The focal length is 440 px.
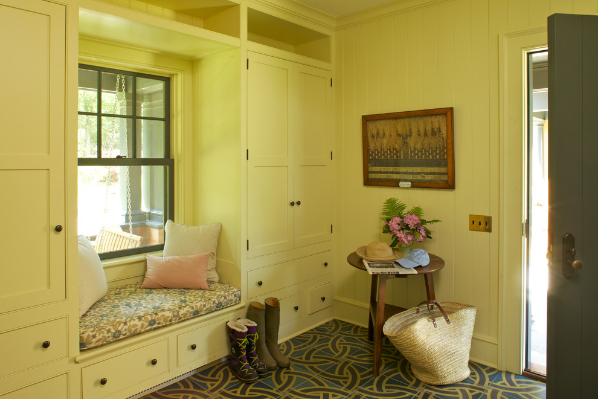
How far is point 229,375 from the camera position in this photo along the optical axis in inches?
113

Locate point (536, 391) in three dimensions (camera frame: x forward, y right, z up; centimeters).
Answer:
(263, 142, -115)

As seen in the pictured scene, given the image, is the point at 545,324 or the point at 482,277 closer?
the point at 482,277

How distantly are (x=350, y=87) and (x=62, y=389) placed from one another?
9.49 ft

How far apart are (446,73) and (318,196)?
1361 millimetres

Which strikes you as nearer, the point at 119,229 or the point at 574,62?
the point at 574,62

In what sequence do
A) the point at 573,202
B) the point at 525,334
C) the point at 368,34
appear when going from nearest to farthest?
1. the point at 573,202
2. the point at 525,334
3. the point at 368,34

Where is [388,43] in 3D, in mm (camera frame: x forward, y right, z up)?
(3412, 691, 1210)

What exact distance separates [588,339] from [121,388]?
2.37 meters

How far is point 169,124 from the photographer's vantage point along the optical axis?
132 inches

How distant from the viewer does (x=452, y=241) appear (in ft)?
10.3

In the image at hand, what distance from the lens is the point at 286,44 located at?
3.92m

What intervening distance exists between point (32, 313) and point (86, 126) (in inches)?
51.6

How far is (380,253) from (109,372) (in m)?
1.82

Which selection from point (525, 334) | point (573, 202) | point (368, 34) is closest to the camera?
point (573, 202)

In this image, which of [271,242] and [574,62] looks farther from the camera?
[271,242]

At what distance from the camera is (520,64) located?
2.77 m

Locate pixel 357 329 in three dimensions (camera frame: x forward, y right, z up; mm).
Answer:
(3623, 485, -1071)

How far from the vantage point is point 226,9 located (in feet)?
10.2

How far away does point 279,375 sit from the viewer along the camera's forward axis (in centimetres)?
288

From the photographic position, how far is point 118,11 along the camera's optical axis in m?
2.42

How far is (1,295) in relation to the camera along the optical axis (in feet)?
6.75

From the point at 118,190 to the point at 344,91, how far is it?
196 cm
